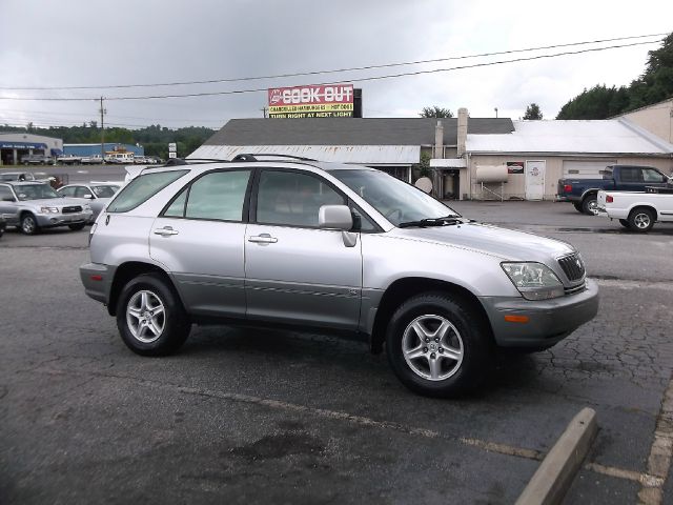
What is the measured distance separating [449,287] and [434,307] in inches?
8.1

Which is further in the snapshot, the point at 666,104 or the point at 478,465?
the point at 666,104

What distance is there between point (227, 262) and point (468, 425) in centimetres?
244

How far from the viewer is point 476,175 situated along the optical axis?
39219mm

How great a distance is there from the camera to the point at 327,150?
147 ft

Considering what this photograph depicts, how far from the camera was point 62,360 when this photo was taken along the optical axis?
5926mm

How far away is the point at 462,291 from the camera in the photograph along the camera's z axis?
15.5ft

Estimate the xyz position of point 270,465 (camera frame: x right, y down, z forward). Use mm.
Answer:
(-380, 1232, 3686)

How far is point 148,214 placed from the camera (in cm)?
606

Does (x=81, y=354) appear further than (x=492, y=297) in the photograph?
Yes

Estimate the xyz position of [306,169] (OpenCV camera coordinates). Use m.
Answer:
(-0.26, -0.71, 5.48)

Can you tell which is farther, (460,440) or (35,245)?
(35,245)

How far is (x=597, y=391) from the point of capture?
495 cm

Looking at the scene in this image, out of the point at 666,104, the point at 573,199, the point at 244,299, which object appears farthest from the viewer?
the point at 666,104

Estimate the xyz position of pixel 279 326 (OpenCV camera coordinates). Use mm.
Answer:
(-484, 627, 5383)

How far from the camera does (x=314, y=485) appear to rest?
3451 mm

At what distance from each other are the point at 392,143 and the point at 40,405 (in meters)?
41.9

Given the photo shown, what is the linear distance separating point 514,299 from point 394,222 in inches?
45.5

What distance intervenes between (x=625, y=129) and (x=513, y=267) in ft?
140

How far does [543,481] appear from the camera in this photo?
3176 mm

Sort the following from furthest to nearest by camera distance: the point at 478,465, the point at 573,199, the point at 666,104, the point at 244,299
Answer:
1. the point at 666,104
2. the point at 573,199
3. the point at 244,299
4. the point at 478,465

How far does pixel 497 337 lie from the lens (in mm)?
4551

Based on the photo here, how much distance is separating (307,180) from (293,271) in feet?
2.74
